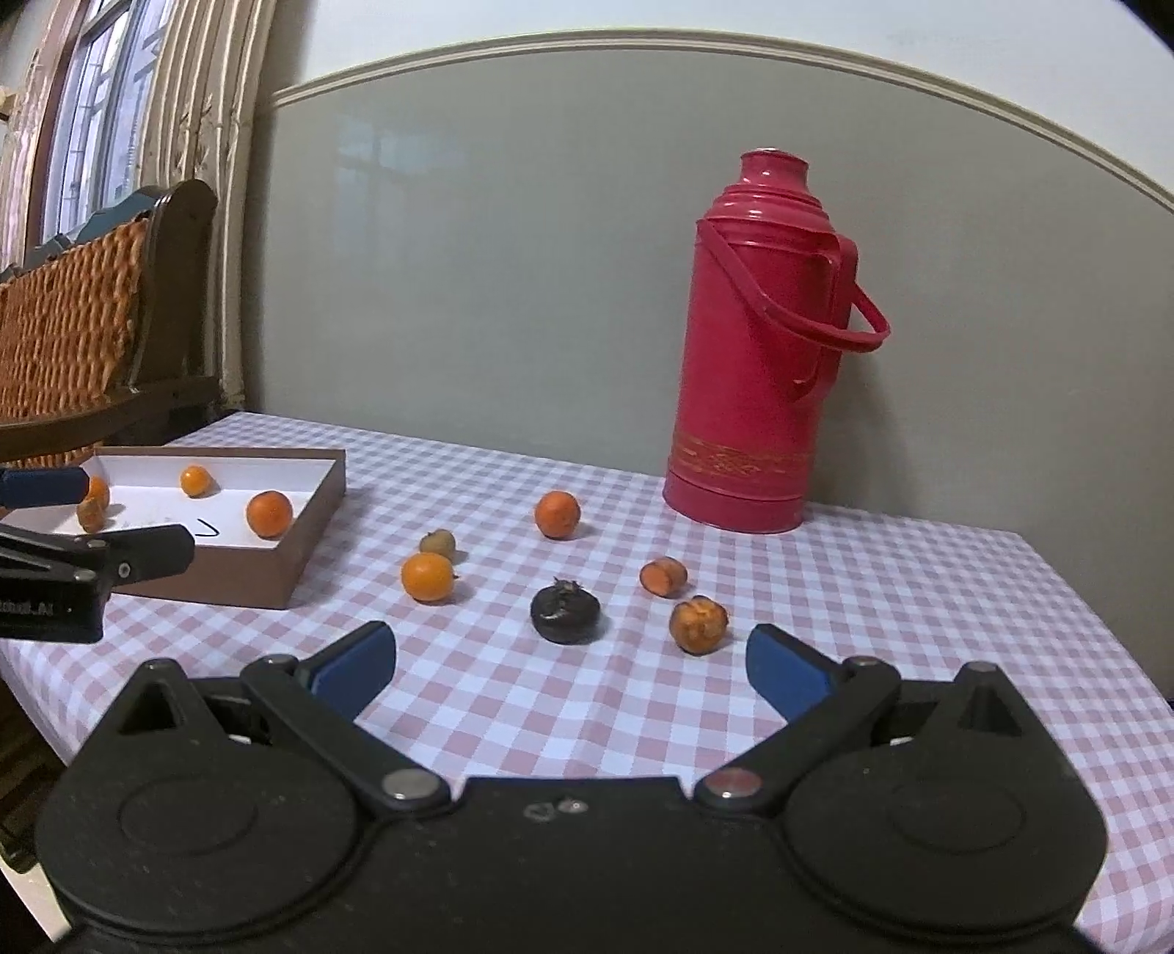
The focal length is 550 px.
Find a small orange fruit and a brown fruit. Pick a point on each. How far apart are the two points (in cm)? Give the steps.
Small orange fruit: pixel (556, 514), depth ≈ 44.4 cm
Brown fruit: pixel (698, 624), depth ≈ 31.2 cm
Gap in the image plane ≈ 10.8 cm
Depth gap = 44.4 - 31.2 = 13.2 cm
Total distance = sqrt(gap in the image plane^2 + depth gap^2) = sqrt(10.8^2 + 13.2^2) = 17.1 cm
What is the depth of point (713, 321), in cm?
46.1
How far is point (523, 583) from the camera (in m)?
0.386
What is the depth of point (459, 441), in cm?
72.3
